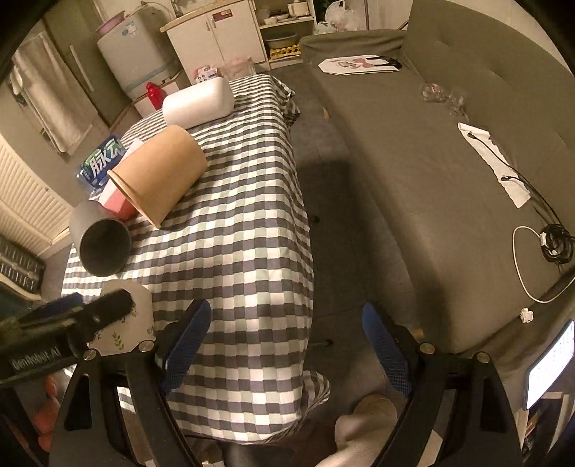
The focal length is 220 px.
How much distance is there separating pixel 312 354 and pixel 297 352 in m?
0.500

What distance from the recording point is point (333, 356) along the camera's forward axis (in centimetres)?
56.5

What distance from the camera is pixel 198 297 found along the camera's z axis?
0.173m

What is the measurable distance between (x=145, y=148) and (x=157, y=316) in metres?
0.162

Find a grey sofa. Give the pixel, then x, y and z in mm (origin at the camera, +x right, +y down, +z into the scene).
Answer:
(431, 162), at (356, -195, 438)

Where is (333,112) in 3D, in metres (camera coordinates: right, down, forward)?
(0.163, -0.457, 0.679)

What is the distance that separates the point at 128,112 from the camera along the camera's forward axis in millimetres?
1319

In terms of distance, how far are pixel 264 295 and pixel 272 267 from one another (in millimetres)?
23

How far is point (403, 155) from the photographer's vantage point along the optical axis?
0.463m

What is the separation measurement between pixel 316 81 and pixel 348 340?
95.0 cm

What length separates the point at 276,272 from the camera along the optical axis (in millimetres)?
171

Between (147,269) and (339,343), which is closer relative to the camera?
(147,269)

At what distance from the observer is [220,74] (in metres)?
1.409

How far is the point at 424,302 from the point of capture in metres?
0.400

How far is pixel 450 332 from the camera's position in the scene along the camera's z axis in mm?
304

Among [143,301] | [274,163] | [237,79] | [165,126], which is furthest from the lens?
[237,79]

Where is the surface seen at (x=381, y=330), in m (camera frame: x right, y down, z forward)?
(0.042, 0.040, 0.088)

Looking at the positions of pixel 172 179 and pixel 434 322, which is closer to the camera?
pixel 172 179
